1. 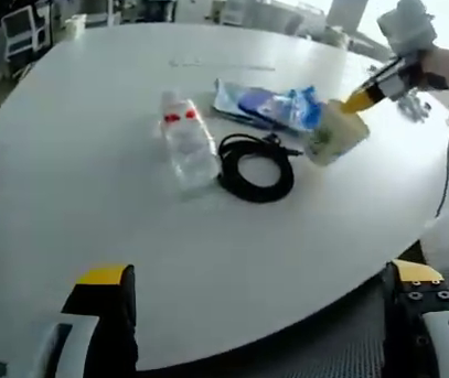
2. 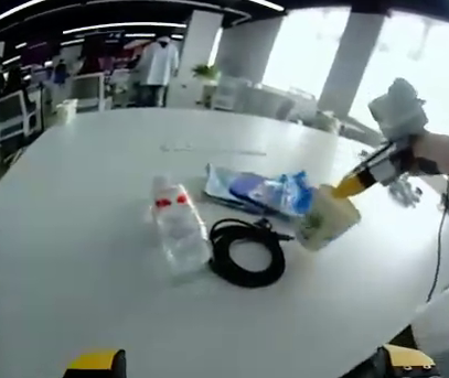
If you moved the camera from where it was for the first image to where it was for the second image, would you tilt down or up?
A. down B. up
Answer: B
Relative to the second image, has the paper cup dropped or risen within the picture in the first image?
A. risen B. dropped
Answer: A
